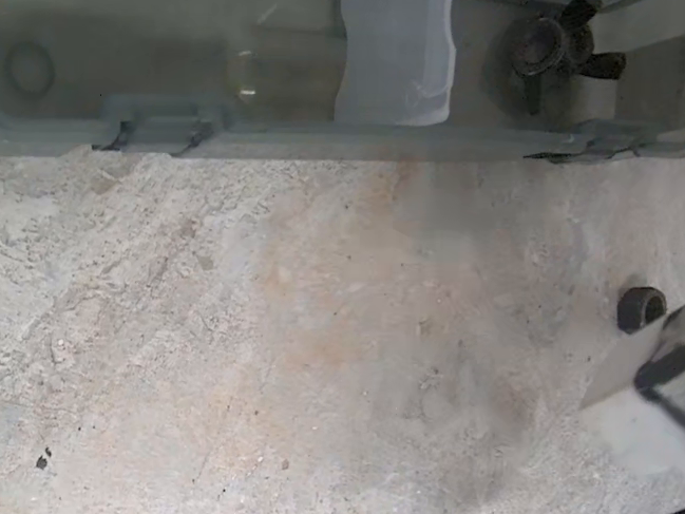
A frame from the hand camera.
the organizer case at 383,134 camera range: 25 centimeters
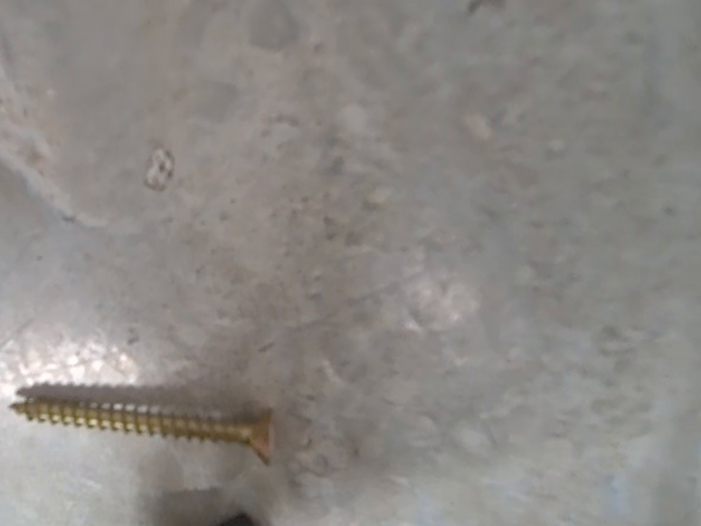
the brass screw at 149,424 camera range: 9 centimeters
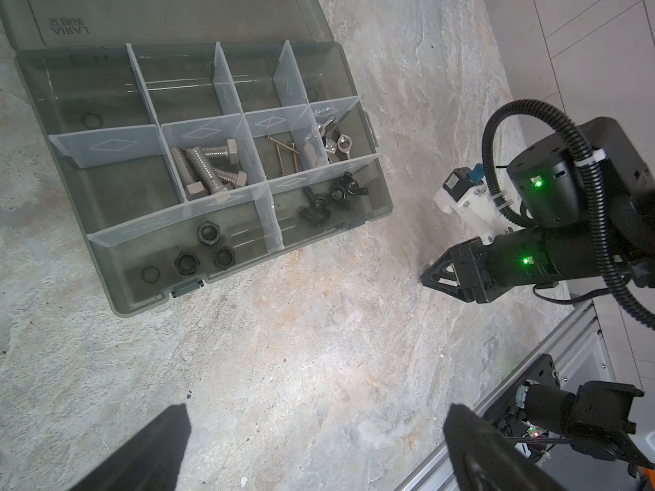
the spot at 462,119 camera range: 51 centimeters
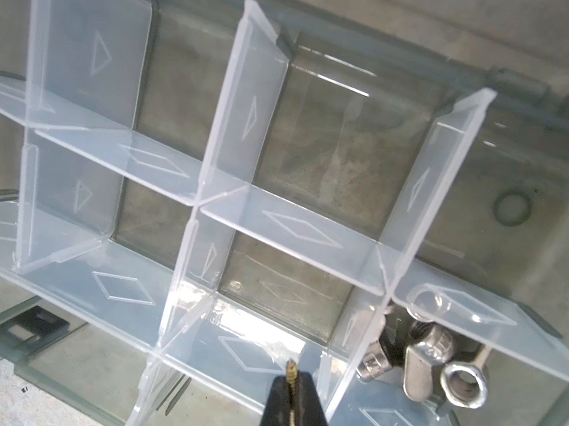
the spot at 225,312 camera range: 16 centimeters
